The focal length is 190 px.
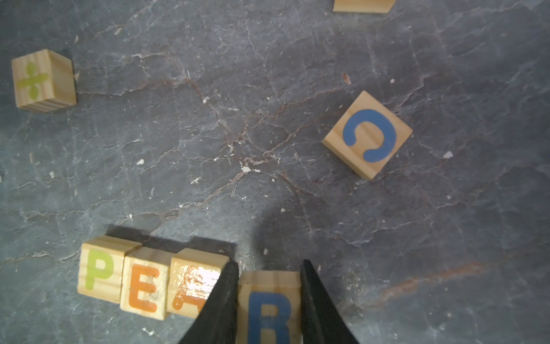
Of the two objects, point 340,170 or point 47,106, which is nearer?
point 340,170

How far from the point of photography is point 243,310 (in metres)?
0.070

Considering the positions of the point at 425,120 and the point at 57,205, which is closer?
the point at 425,120

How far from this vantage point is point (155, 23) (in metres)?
0.129

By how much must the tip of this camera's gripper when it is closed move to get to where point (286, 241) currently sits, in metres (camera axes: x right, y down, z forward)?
(0.009, -0.009, 0.020)

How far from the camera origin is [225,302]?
65mm

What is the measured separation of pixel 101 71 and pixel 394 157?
198 mm

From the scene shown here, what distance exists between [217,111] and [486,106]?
149 mm

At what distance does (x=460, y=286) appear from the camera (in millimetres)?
102

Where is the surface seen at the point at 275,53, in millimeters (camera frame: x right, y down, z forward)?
(3, -64, 117)

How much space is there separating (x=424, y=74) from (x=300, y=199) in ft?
0.308

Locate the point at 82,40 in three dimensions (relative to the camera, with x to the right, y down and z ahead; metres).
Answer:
(-0.134, -0.084, 0.137)

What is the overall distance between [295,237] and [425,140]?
0.088 m

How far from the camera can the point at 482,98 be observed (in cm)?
10.2

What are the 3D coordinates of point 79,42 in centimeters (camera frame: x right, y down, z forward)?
(-13.7, -8.3, 13.7)

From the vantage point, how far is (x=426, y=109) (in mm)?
105

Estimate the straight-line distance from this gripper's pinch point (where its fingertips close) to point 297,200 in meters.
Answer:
0.040

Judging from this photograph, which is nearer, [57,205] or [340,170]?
[340,170]

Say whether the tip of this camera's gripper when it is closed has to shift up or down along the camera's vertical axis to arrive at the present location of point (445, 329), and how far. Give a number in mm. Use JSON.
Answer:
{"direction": "down", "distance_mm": 31}

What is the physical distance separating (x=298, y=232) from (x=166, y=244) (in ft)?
0.284

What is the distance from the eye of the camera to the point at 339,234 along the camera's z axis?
0.364 ft

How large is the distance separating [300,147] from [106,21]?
158 millimetres

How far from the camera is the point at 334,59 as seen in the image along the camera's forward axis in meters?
0.112

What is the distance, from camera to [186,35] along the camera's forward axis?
126 mm

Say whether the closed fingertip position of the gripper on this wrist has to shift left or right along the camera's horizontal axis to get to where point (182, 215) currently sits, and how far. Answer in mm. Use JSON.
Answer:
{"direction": "left", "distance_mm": 58}
